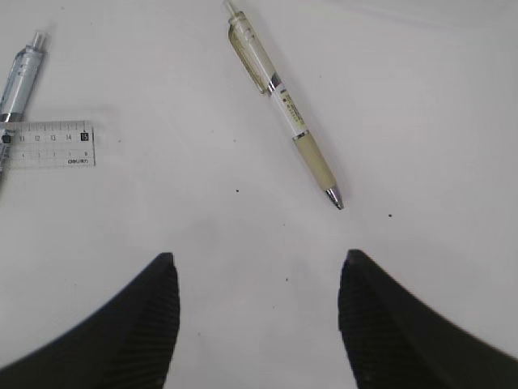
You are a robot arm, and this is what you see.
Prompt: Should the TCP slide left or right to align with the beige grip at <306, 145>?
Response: right

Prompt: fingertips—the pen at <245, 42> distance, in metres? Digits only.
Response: 0.163

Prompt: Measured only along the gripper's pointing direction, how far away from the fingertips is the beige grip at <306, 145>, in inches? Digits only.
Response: 5.2

